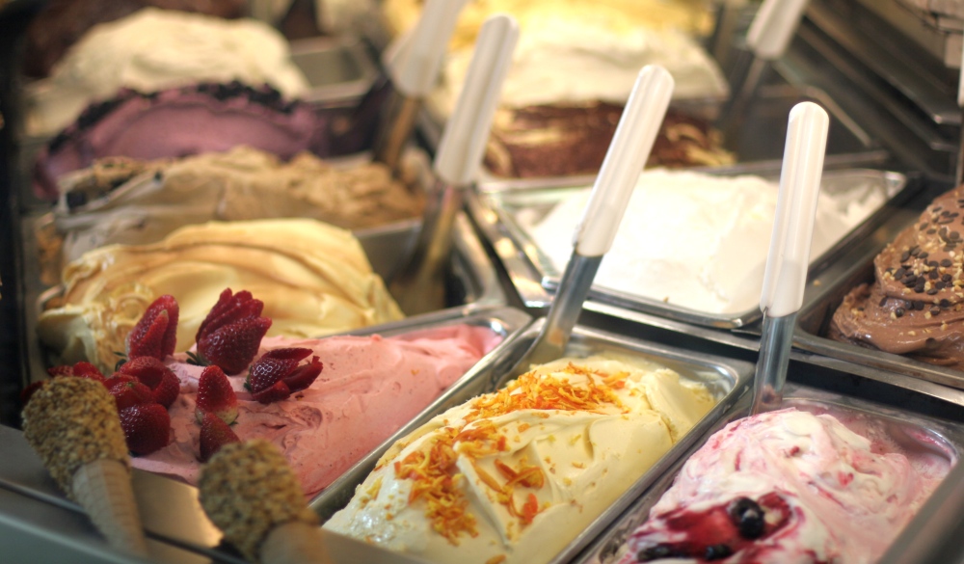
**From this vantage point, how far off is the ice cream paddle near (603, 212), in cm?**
Roughly 69.1 cm.

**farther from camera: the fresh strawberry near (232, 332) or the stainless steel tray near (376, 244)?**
The stainless steel tray is the farther one.

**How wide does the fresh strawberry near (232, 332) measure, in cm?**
Around 3.4 cm across.

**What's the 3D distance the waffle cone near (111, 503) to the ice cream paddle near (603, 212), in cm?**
I get 31.5 cm.

